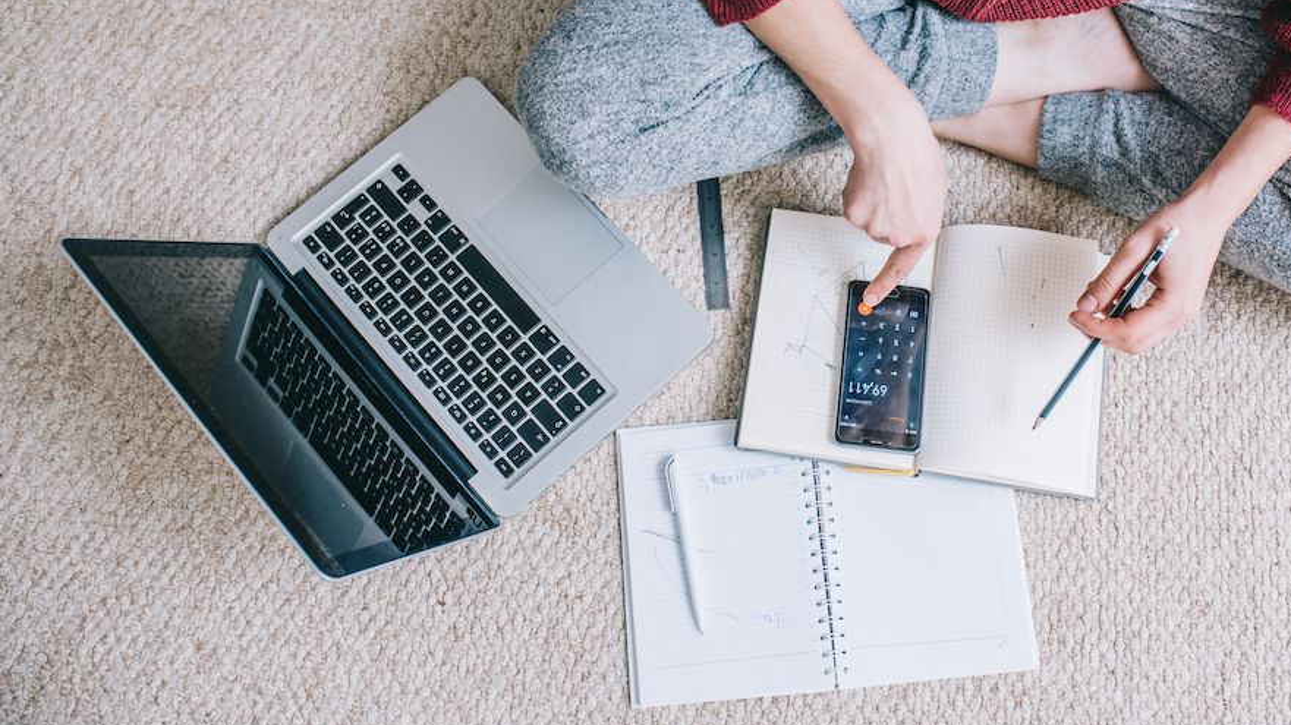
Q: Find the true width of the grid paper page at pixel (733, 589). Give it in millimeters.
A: 159 mm
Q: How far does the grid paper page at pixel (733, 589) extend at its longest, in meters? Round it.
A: 0.24 m
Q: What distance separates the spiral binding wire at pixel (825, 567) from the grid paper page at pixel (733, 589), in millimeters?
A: 83 mm
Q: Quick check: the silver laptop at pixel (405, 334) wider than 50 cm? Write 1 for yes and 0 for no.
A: 0
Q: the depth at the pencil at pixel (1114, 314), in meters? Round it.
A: 1.00 m
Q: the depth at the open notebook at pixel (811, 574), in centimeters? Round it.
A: 108 cm
